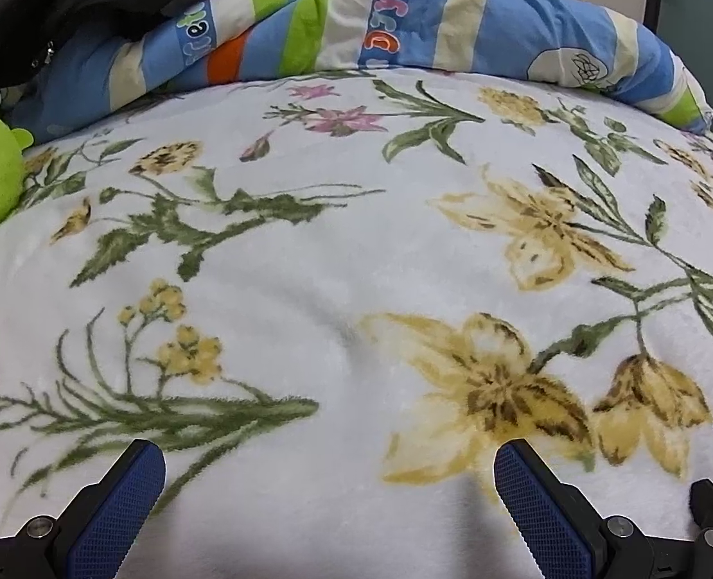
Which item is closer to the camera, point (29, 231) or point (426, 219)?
point (426, 219)

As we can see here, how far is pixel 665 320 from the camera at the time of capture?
0.173 m

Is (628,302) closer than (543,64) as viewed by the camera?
Yes

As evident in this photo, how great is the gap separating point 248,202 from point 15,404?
0.187 metres

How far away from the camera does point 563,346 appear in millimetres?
164

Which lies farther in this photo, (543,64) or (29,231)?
(543,64)

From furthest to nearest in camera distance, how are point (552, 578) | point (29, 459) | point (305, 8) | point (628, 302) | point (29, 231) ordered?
point (305, 8), point (29, 231), point (628, 302), point (29, 459), point (552, 578)

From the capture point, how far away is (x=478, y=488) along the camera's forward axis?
0.121 m

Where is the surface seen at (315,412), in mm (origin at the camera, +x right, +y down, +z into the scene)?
(-15, 46, 143)

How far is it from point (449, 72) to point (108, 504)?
0.541 m

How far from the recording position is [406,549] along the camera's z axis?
107mm

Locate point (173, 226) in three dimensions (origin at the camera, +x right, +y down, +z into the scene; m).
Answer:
(-0.118, -0.043, 0.236)

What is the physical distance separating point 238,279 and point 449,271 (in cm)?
10.7

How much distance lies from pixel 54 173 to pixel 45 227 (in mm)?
136

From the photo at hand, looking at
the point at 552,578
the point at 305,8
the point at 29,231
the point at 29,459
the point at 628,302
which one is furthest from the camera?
the point at 305,8

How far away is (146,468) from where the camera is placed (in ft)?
0.296

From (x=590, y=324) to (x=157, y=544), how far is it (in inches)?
8.28

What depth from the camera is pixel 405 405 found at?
0.476 feet

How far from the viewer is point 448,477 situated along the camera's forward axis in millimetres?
124

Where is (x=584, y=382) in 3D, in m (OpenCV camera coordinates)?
(0.100, 0.038, 0.150)

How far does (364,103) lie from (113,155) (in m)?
0.267

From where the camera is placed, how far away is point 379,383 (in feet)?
0.500

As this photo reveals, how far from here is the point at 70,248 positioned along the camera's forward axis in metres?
0.229
